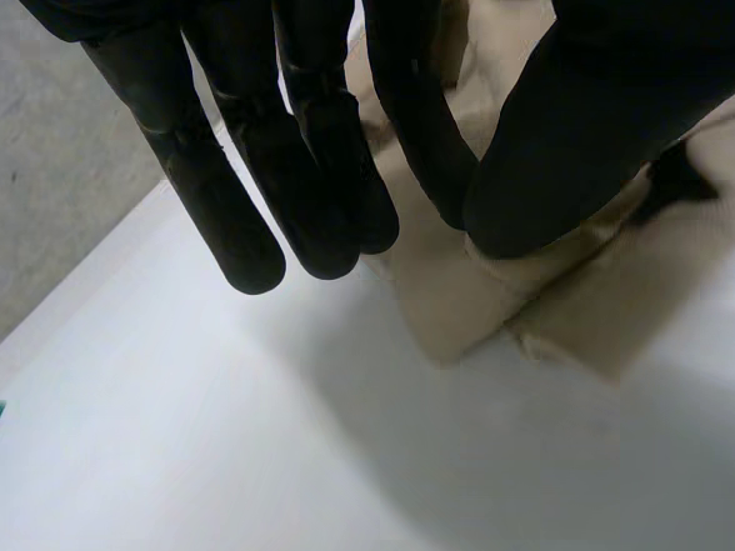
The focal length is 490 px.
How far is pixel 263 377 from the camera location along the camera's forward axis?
189 mm

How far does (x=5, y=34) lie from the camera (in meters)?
0.477

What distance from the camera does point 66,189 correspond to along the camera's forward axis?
52.9 cm

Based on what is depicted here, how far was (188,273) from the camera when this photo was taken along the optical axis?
31.0cm

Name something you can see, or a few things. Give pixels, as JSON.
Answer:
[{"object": "cloth", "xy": [480, 305]}]

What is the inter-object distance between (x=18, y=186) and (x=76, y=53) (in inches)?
5.87

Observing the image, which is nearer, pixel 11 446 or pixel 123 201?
pixel 11 446

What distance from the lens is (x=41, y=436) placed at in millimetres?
280

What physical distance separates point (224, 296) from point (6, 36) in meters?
0.422

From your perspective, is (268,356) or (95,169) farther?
(95,169)

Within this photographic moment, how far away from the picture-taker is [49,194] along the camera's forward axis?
1.711 feet

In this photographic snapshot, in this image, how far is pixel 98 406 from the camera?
0.261 m

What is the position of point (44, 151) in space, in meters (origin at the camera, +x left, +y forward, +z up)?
(0.331, 0.511, 0.127)

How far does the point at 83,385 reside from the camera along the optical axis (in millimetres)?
294

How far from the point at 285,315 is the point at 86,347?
199mm

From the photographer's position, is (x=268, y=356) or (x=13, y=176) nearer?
(x=268, y=356)

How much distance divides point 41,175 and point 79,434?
37.3cm

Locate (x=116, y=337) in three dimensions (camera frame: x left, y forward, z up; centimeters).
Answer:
(15.8, 31.1, -4.0)
